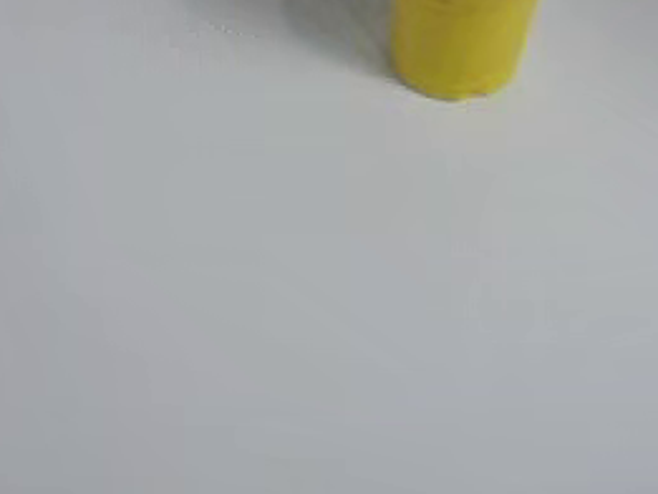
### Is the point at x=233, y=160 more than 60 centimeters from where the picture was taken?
No.

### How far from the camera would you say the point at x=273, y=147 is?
44.3 centimeters.

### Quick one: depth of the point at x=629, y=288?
41.1 centimeters.

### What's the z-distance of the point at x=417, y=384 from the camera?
38.5 centimeters.

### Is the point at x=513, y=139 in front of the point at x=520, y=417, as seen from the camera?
No.

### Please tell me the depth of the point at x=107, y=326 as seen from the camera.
39.4 centimeters.

